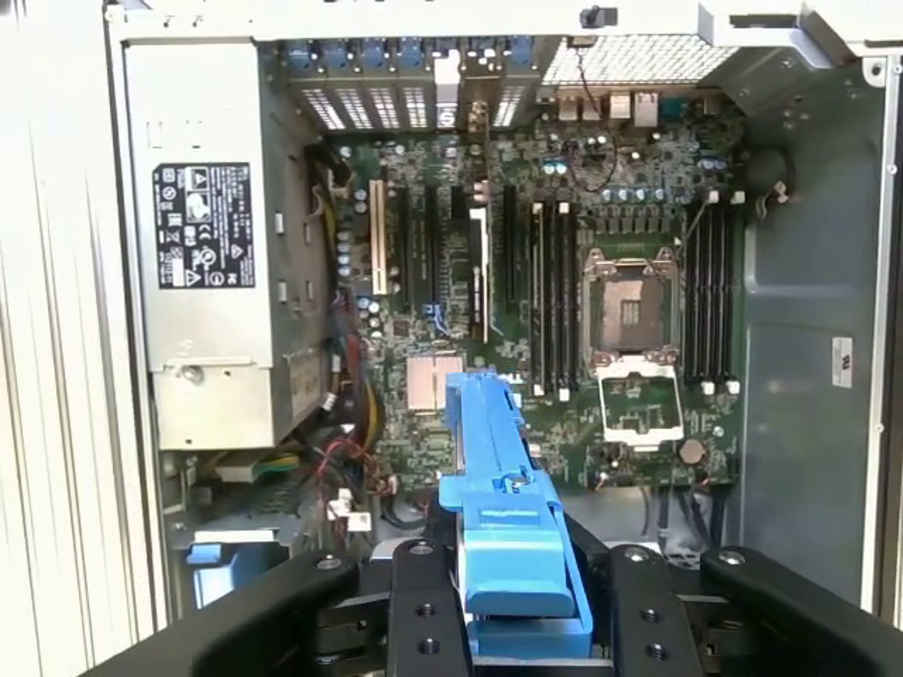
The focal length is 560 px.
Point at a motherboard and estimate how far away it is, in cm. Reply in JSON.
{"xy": [559, 254], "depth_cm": 43.9}
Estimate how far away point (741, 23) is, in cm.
30.0
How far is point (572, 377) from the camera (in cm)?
44.7
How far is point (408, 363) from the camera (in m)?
0.440
